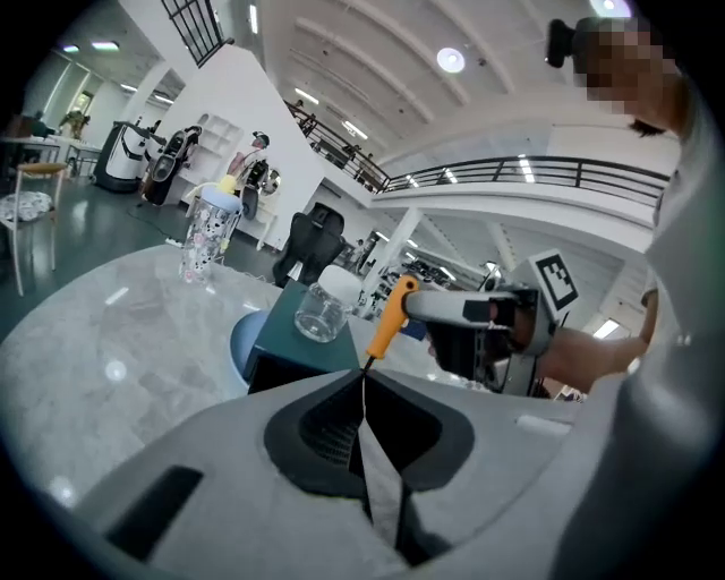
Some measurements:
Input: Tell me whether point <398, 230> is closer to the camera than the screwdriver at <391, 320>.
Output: No
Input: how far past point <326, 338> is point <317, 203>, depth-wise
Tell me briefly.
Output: About 108 cm.
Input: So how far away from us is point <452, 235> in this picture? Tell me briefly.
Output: Close to 415 cm.
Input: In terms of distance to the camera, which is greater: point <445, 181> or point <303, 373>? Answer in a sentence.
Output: My answer is point <445, 181>.
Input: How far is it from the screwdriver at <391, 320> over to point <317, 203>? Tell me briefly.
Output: roughly 143 cm
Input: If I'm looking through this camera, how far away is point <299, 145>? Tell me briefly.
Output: Approximately 287 cm.
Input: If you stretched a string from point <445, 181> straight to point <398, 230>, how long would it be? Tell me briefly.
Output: Somewhere around 162 cm.
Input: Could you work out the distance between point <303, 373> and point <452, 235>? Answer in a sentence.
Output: I get 488 cm.
